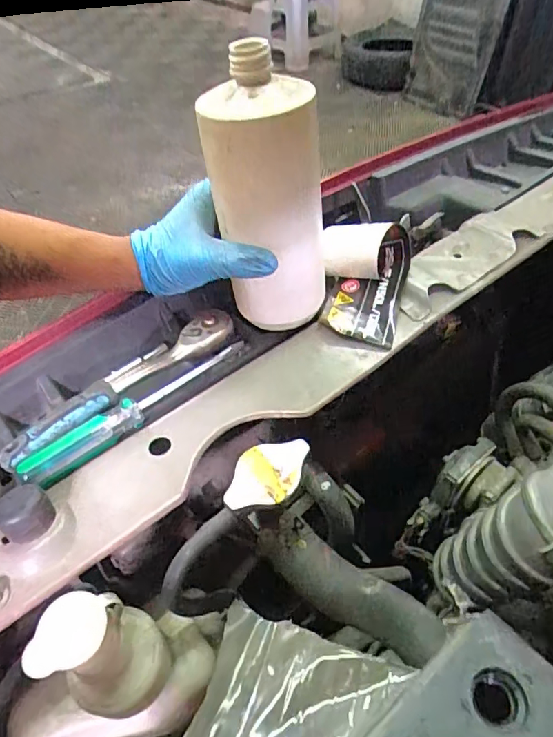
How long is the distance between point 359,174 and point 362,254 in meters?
0.18

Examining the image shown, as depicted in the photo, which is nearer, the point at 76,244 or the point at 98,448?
the point at 98,448

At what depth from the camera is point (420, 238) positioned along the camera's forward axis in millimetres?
530

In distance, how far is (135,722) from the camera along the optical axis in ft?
1.07

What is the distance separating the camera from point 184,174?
2.33 meters

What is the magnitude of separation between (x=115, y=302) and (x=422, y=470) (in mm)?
421

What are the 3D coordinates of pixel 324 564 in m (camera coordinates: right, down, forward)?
(0.034, 0.139, 0.353)

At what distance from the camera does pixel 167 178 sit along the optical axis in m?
2.12

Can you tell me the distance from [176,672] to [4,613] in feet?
0.41

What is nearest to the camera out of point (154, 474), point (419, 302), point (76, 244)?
point (154, 474)

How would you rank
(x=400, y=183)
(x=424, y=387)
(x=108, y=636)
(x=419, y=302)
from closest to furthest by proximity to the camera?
1. (x=108, y=636)
2. (x=419, y=302)
3. (x=424, y=387)
4. (x=400, y=183)

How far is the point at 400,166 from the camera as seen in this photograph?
611mm

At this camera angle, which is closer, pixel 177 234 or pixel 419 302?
pixel 177 234

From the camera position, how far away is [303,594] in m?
0.35

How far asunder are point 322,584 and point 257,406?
0.13 m

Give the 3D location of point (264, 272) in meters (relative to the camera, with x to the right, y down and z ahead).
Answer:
(-0.009, -0.072, 0.372)

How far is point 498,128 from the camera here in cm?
67.9

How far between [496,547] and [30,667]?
0.27 metres

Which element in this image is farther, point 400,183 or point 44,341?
point 400,183

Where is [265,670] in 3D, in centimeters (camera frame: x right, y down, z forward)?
(-0.7, 18.9, 31.2)

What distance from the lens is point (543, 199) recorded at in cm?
57.3

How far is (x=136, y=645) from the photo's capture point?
1.022ft

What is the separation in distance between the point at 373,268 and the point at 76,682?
38.1cm
